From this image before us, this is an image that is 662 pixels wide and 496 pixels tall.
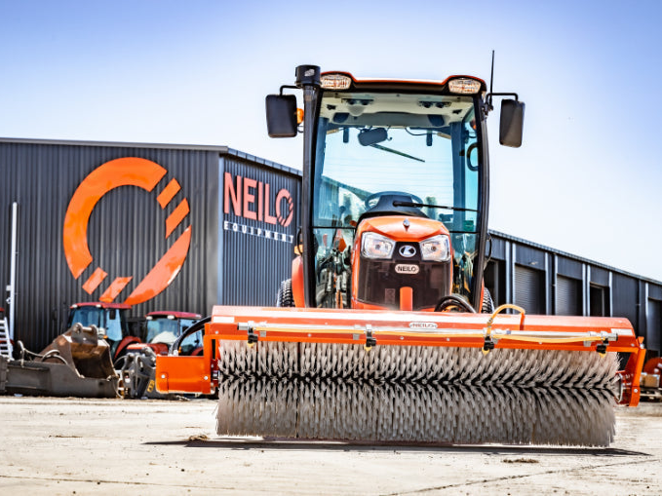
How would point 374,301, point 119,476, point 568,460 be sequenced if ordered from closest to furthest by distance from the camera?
point 119,476, point 568,460, point 374,301

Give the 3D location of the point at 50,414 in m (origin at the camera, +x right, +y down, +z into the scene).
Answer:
(-2.61, 1.55, 9.63)

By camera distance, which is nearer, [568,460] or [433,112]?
[568,460]

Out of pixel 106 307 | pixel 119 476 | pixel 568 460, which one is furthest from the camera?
pixel 106 307

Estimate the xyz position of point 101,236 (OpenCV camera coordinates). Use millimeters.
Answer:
(-5100, -261, 23096)

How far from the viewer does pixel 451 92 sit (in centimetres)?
712

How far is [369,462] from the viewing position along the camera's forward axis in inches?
188

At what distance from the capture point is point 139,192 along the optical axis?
76.4 ft

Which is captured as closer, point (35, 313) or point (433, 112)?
point (433, 112)

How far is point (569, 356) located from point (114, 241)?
18.3 meters

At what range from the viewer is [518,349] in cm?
584

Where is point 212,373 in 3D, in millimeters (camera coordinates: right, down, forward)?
(-655, 692, 5721)

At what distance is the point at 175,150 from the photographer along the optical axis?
2342 cm

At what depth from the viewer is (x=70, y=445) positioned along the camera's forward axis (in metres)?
5.62

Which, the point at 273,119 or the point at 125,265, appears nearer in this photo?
the point at 273,119

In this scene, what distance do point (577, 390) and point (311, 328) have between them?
5.12 ft

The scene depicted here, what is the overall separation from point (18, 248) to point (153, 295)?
3268 millimetres

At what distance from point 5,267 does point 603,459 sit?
1977cm

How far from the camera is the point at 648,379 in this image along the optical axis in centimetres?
2138

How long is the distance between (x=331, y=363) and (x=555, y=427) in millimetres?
1298

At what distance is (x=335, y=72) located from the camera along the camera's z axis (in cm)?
719

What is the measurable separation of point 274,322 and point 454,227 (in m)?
2.01

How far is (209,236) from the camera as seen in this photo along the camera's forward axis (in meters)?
23.1
